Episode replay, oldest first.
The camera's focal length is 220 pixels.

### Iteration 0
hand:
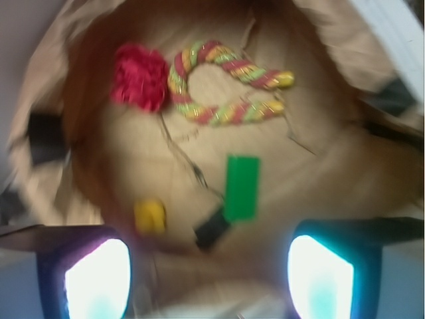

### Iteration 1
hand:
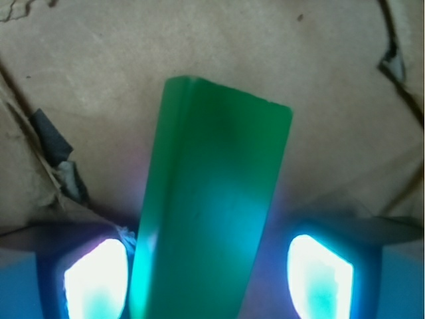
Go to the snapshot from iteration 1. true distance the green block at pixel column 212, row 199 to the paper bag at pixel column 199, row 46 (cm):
4.0
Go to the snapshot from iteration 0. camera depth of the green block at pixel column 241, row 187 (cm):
21.0
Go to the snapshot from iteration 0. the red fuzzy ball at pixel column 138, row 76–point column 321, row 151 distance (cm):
17.7
